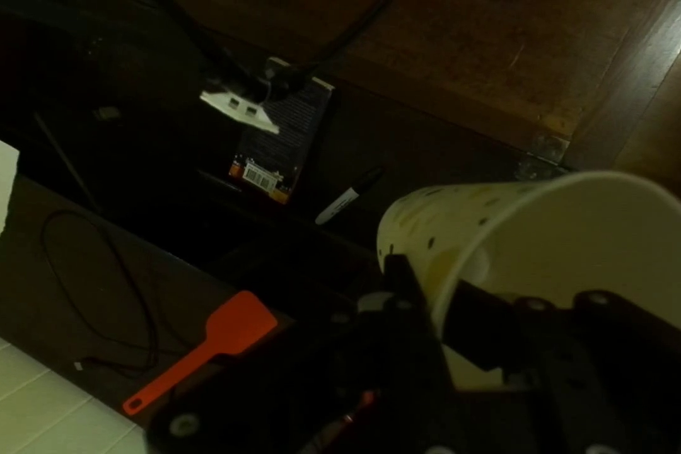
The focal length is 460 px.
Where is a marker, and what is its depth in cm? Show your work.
Pixel: (367, 180)
Edge pixels: (318, 224), (382, 167)
Apparent size = √((382 − 318)² + (224 − 167)²) = 86 px
Real size ≈ 13.8 cm
Distance from the camera = focal length × real size ÷ apparent size = 460 × 13.8 ÷ 86 = 73.8 cm
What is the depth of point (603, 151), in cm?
58.6
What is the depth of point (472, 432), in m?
0.078
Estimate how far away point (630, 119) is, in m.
0.568
